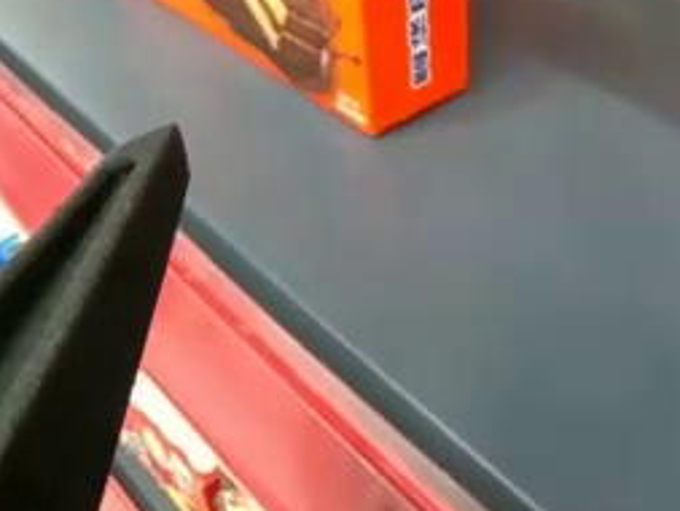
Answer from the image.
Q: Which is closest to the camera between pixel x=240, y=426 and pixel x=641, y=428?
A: pixel x=641, y=428
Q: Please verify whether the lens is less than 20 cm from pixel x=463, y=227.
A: nope
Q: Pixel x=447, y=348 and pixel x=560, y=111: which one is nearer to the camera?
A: pixel x=447, y=348
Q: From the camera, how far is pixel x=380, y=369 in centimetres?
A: 22.1
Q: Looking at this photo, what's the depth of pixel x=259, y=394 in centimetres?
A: 23.7
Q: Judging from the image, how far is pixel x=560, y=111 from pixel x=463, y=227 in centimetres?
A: 6.6
